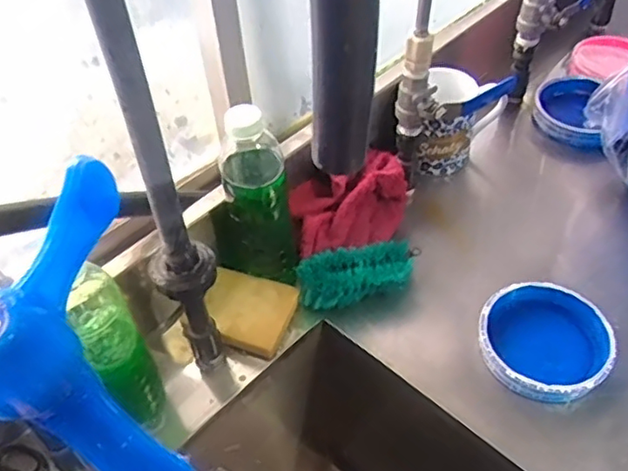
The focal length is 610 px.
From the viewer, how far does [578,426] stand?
54.2 cm

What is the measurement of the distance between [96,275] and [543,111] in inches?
23.74

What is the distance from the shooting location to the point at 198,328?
549 millimetres

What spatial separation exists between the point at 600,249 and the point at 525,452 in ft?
0.965

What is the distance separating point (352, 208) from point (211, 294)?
177 mm

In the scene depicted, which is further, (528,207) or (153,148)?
(528,207)

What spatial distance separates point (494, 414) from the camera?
545 millimetres

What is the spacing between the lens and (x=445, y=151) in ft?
2.403

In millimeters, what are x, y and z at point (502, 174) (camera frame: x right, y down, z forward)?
(258, -83, 840)

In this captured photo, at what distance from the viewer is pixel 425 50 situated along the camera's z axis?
59.5 cm

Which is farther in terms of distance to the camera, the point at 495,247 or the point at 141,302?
the point at 495,247

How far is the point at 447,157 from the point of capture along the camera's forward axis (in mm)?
740

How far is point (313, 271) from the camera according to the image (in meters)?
0.618

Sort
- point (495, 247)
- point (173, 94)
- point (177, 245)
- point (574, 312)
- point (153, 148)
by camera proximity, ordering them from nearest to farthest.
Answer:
point (153, 148) → point (177, 245) → point (574, 312) → point (173, 94) → point (495, 247)

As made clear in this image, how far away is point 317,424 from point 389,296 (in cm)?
31.8

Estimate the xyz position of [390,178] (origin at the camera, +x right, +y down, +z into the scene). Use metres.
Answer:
(0.085, -0.063, 0.680)

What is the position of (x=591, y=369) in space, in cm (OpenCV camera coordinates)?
(26.5, 12.8, 57.1)

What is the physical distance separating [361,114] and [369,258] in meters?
0.440

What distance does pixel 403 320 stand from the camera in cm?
65.0

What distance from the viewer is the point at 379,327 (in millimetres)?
650

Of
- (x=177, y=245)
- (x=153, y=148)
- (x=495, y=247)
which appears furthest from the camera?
(x=495, y=247)

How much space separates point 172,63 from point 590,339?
1.669 feet
